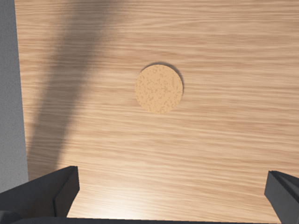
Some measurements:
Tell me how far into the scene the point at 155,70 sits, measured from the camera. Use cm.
37.7 cm.
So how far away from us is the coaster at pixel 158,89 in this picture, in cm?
Depth: 38.2 cm.
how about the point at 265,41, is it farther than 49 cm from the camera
No
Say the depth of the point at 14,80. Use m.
Looks like 1.250 m.
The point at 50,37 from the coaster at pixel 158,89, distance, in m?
Just about 0.237 m.
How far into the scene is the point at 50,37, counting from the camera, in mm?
Estimated at 413 mm.
